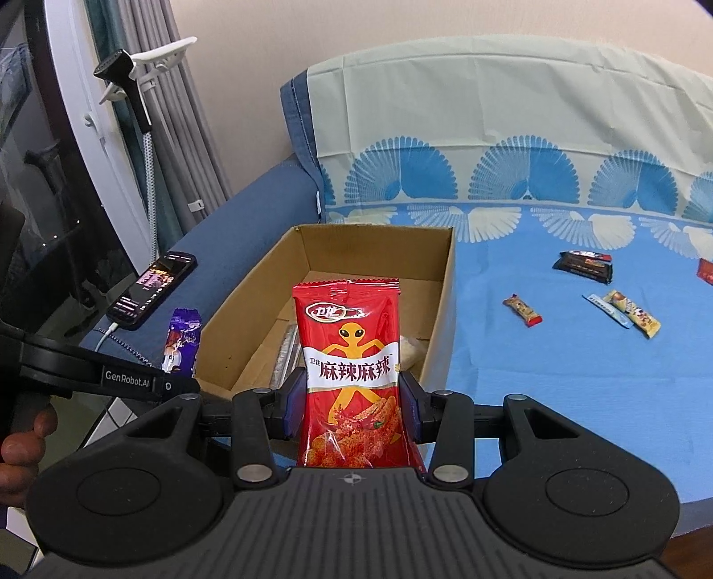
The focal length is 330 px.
[request] Based on this photo, what's the distance between the purple packet at (182, 339) and the blue sofa cover at (557, 379) in centimetres? Round it.
[reply] 43
[request] Depth to the red spicy snack bag at (349, 356), please. [centimetres] Round it.
[reply] 14
[request] Not the pixel distance, the real one: how far is the dark bar at (583, 265) from the yellow bar at (633, 312) in centimetres? Round it.
[reply] 14
